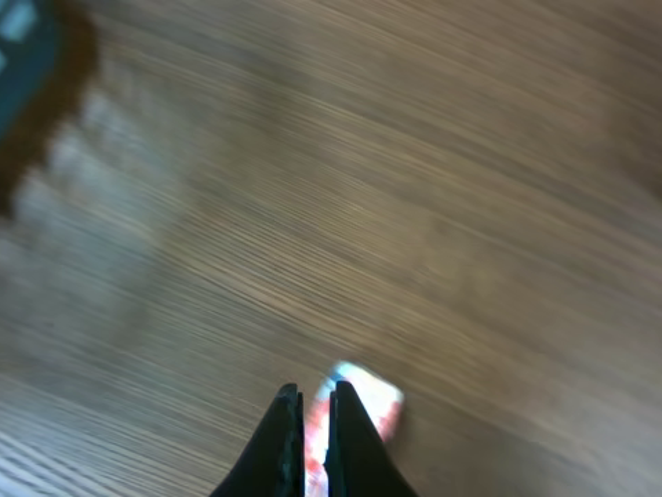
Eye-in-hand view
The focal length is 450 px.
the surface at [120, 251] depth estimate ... 26.4cm
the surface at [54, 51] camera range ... 28.1cm
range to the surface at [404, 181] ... 29.5cm
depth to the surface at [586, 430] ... 27.6cm
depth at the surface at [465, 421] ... 26.9cm
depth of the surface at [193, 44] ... 29.7cm
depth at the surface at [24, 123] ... 27.3cm
